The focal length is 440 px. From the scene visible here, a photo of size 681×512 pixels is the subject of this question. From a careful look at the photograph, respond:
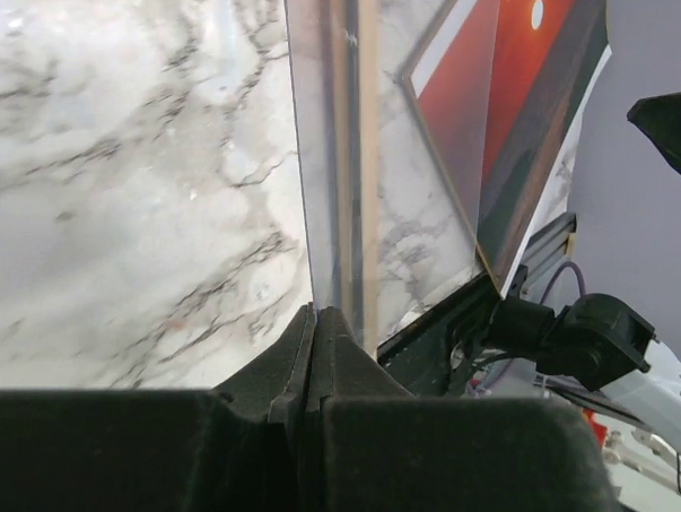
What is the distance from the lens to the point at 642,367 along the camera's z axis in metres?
0.393

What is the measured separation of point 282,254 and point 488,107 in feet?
0.777

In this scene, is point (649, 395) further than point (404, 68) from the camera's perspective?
Yes

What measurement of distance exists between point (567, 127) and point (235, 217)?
1.651 ft

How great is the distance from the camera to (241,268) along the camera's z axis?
0.727ft

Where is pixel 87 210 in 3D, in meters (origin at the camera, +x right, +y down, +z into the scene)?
(-0.092, -0.016, 0.160)

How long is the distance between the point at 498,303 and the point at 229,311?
356mm

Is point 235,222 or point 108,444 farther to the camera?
point 235,222

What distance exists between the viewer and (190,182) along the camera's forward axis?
0.621ft

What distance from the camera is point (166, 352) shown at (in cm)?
20.0

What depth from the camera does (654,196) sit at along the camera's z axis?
2.034 ft

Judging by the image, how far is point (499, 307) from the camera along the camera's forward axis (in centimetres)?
48.7

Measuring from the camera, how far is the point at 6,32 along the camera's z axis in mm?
132

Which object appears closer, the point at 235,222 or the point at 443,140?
the point at 235,222

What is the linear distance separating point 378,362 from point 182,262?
8.10 inches

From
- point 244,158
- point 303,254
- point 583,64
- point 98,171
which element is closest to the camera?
point 98,171

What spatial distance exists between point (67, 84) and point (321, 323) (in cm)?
11.7

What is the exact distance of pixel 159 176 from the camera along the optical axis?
0.584 feet

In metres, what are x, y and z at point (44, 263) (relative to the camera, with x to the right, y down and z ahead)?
(-0.104, 0.003, 0.154)

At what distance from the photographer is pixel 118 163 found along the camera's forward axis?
165mm

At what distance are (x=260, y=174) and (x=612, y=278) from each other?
674 millimetres

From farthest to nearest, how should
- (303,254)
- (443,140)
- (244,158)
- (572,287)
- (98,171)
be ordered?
(572,287) > (443,140) > (303,254) > (244,158) > (98,171)

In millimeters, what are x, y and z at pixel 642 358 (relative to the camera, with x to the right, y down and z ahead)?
(271, 92, 393)
